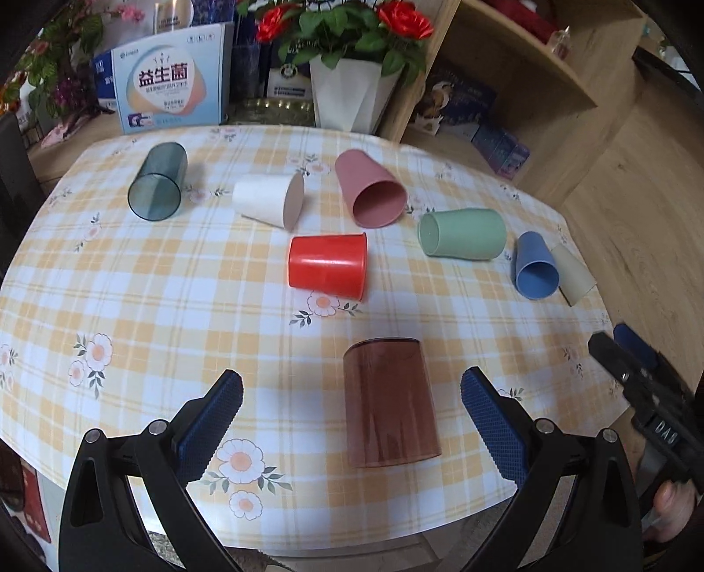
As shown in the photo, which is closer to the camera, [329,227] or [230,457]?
[230,457]

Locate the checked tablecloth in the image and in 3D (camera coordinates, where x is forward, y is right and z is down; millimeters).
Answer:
(132, 308), at (201, -212, 16)

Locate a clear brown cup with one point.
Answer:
(390, 405)

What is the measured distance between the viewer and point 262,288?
25.1 centimetres

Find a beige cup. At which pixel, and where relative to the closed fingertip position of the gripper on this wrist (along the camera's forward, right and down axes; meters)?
[572, 275], offset (0.221, 0.385, -0.064)

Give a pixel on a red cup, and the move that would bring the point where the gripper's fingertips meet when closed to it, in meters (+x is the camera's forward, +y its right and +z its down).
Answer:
[328, 266], offset (0.092, -0.018, -0.056)

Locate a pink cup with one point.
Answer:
[370,189]

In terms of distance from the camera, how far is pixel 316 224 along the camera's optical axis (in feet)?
1.02

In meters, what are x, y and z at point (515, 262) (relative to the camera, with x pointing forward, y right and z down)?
(0.382, 0.270, -0.049)

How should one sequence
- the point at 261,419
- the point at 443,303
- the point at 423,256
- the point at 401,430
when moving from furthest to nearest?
the point at 423,256
the point at 443,303
the point at 261,419
the point at 401,430

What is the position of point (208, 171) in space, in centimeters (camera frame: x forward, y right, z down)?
(31.8, -20.1, -17.1)

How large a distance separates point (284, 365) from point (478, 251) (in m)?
0.26

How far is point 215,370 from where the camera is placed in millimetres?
200

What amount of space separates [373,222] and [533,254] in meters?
0.23

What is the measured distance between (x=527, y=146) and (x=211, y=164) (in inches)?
29.84

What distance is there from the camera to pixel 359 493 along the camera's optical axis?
0.575ft

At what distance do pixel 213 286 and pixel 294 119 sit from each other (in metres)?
0.46

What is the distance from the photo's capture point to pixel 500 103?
0.61 m

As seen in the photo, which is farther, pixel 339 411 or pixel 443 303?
pixel 443 303

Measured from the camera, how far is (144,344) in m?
0.19

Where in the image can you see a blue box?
(172, 84)

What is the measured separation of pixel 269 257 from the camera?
0.888ft

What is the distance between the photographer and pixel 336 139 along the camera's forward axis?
1.374 feet
